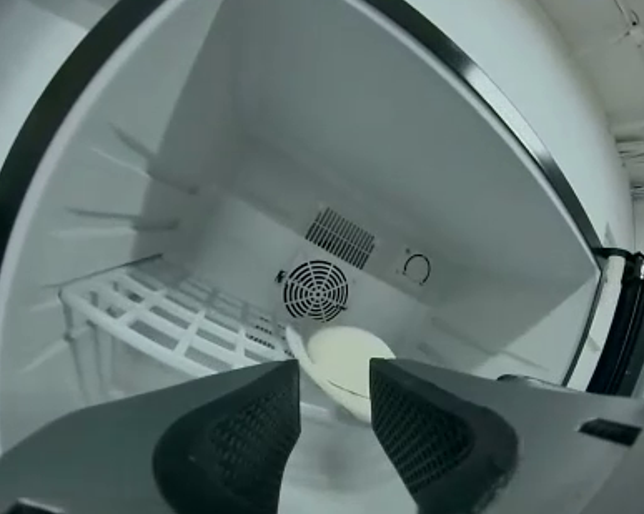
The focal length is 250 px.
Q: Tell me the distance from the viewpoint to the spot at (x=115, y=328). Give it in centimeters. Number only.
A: 10.8
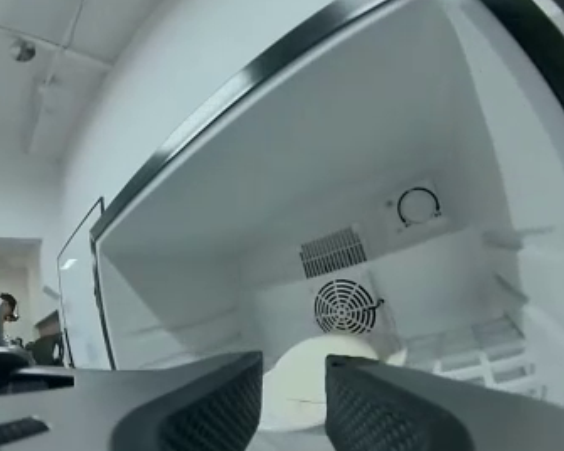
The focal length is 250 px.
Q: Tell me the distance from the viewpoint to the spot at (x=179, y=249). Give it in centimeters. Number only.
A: 31.3
